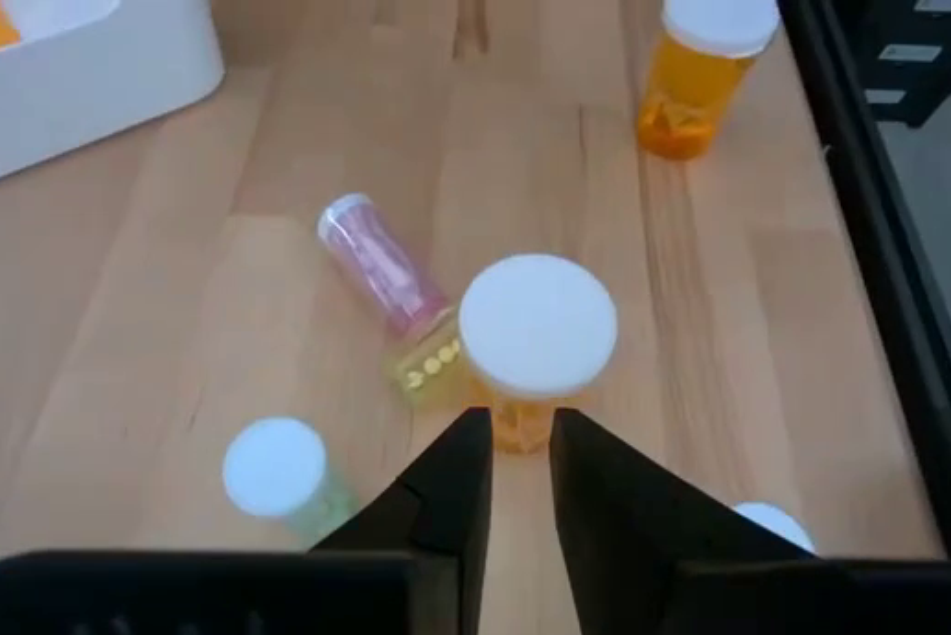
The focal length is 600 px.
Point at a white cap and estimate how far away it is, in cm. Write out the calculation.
Pixel: (538, 311)
Endpoints: (460, 326), (617, 326)
Span in pixels = 617 - 460 = 157 px
True span ≈ 4.4 cm
Distance from the camera = focal length * true span / span in pixels = 600 * 4.4 / 157 = 16.8 cm
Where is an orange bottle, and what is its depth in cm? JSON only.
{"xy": [716, 30], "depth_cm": 23.4}
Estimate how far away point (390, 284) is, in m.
0.234
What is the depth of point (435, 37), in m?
0.333
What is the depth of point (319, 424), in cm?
22.3
